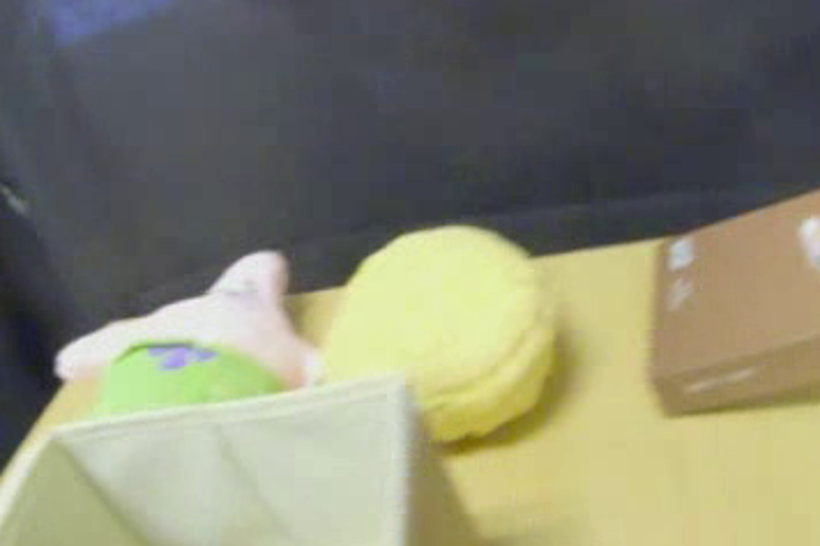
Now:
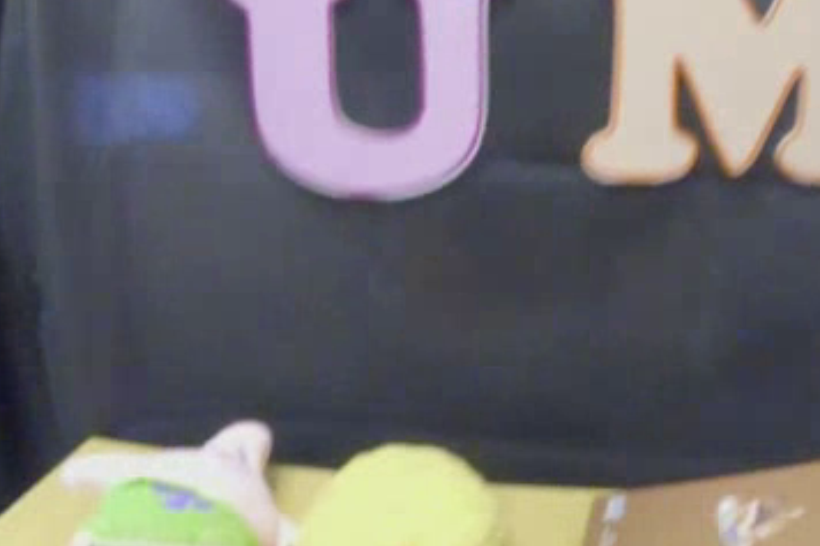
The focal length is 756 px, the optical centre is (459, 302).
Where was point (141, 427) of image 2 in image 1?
[157, 288]
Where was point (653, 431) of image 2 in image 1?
[708, 174]
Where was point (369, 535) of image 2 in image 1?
[396, 343]
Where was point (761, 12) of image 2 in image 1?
out of view
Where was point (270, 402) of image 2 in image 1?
[281, 224]
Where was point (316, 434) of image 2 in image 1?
[339, 245]
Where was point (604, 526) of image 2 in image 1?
[674, 277]
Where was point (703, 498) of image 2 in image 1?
[782, 225]
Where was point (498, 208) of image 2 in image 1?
out of view
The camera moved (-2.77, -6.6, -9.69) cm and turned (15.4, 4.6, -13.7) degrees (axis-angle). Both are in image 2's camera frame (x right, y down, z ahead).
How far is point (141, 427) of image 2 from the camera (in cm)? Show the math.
In image 1: (157, 288)
Lens distortion: too large to triangulate
Estimated depth ≈ 95.7 cm
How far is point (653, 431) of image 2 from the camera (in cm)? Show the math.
In image 1: (708, 174)
Lens distortion: too large to triangulate
Estimated depth ≈ 86.0 cm
